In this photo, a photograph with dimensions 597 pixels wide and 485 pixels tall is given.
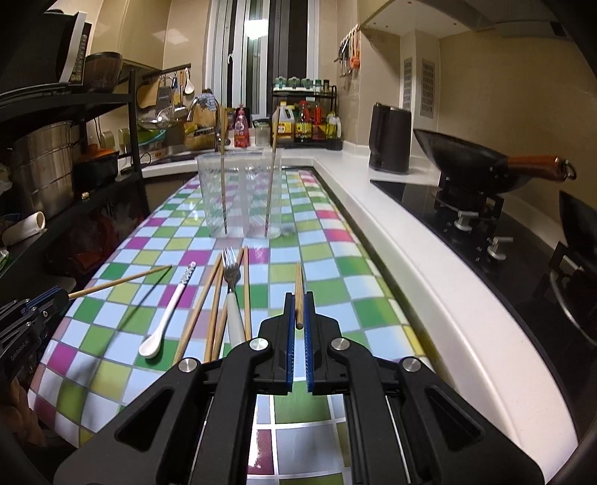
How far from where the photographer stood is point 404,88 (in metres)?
0.834

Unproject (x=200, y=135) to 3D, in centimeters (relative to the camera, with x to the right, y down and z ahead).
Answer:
(-60.5, -67.7, 121.6)

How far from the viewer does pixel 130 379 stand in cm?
15.8

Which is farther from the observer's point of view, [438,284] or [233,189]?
[233,189]

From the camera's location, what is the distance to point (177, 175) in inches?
35.95

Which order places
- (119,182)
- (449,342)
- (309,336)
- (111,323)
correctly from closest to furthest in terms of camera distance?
(309,336) → (449,342) → (111,323) → (119,182)

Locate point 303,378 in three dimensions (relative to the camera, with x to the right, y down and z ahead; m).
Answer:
(0.006, 0.126, 0.190)

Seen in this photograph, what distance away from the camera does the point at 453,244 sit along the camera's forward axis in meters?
0.295

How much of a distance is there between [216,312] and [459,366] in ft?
0.893

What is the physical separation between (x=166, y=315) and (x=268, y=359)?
230mm

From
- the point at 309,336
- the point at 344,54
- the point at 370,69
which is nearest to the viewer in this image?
the point at 309,336

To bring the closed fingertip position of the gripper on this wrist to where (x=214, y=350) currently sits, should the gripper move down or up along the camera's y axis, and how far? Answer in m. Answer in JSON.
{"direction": "down", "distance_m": 0.074}

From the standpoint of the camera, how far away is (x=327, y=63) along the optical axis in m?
1.167

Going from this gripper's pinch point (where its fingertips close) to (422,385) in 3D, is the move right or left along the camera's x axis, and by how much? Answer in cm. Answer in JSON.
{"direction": "right", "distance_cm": 3.8}

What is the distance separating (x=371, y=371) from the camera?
0.064 m

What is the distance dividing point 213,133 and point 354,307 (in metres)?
1.341

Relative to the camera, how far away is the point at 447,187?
46.0 centimetres

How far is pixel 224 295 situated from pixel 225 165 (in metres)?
0.215

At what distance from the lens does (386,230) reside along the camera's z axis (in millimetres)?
335

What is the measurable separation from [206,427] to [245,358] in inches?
1.22

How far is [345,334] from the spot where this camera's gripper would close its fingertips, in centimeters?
13.2

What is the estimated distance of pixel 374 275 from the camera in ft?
1.063

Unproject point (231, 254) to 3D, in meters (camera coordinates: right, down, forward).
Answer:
(-0.111, 0.017, 0.374)

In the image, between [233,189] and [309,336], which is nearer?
[309,336]

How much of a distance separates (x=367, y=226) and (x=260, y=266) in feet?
0.644

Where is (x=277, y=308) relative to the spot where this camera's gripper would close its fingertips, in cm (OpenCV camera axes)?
(-2.6, 4.2, 14.4)
